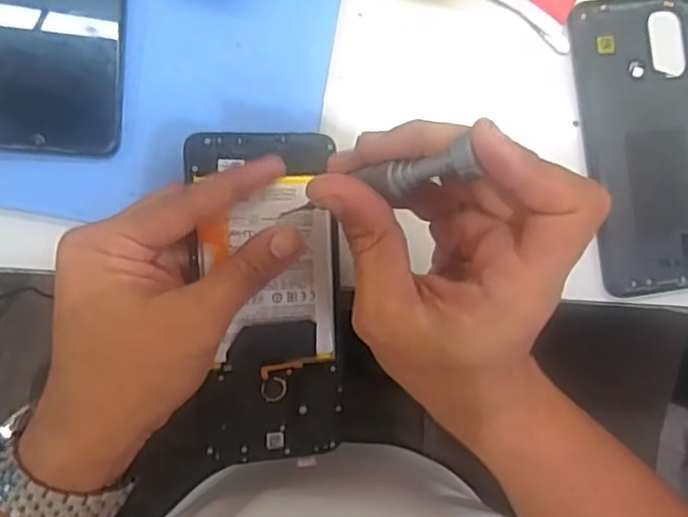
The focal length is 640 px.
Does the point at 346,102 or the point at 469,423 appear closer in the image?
the point at 469,423

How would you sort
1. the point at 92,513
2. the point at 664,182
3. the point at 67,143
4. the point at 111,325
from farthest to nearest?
the point at 664,182, the point at 67,143, the point at 92,513, the point at 111,325

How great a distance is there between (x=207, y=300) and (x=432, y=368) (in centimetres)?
10.3

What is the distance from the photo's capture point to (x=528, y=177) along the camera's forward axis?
220 mm

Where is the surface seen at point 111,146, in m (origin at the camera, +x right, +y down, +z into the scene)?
(-0.115, -0.056, 0.336)

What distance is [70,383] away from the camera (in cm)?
27.9

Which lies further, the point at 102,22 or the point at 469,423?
the point at 102,22

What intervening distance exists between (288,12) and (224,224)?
12.3 cm

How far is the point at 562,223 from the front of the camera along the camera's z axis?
0.219m

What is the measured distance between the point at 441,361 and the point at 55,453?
167 millimetres

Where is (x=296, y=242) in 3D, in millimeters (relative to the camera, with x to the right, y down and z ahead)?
(-21, -7, 309)

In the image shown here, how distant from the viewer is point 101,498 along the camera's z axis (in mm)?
301

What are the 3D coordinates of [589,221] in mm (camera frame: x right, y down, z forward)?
(86, -13, 218)

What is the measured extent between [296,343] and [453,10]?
20.6 cm

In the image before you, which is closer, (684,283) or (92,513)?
(92,513)

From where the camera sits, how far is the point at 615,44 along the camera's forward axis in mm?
365

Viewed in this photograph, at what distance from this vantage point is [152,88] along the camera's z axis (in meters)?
0.340

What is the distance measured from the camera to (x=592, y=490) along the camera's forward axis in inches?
12.16

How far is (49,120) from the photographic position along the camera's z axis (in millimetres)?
329

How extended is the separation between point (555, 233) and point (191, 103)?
0.207m

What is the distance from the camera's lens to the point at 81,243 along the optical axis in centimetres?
27.9

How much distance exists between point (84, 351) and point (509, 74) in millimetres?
267

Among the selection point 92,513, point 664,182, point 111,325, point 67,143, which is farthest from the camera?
point 664,182
